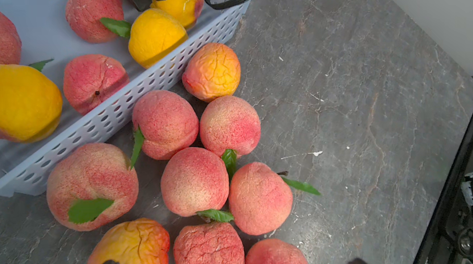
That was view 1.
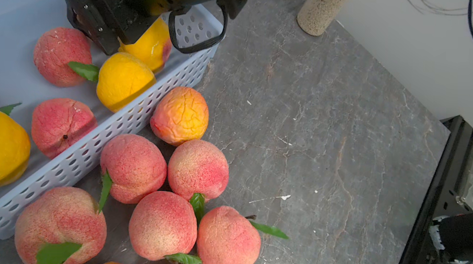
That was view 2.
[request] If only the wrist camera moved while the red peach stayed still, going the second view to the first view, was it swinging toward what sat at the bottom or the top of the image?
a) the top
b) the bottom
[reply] b
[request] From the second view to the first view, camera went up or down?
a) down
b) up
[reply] a
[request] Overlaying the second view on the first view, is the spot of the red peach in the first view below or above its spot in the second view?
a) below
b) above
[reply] b
